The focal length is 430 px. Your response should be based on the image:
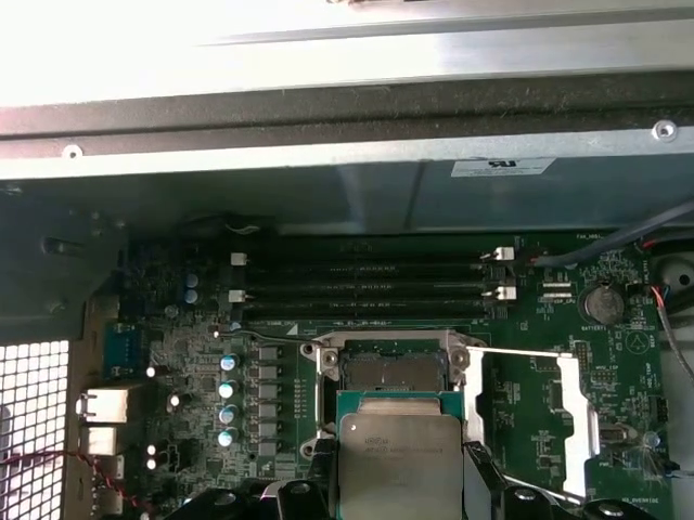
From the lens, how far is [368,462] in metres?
0.15

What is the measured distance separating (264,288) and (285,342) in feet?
0.11

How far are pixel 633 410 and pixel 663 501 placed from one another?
0.05 metres

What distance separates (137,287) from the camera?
0.833 feet

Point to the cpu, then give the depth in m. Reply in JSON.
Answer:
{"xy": [400, 466], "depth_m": 0.145}

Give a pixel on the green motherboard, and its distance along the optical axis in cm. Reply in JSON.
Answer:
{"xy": [195, 346], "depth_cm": 24.8}

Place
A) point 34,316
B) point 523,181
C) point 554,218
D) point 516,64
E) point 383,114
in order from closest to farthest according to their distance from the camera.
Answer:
point 383,114
point 523,181
point 34,316
point 554,218
point 516,64

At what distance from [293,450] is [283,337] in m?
0.06

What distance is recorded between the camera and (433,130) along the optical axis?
9.8 cm

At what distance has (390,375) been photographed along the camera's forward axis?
0.23 m

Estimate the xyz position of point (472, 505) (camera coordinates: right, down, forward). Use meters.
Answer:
(0.038, 0.074, 0.131)

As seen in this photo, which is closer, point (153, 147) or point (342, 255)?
point (153, 147)

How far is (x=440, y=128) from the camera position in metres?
0.10

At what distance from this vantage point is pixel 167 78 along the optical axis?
0.931 ft

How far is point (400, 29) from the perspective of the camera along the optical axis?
0.28 m

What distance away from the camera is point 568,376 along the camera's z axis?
0.597ft

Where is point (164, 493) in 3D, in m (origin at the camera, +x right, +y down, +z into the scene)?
(-0.102, 0.127, 0.237)

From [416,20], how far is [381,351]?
0.694ft

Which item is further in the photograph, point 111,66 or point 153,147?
point 111,66
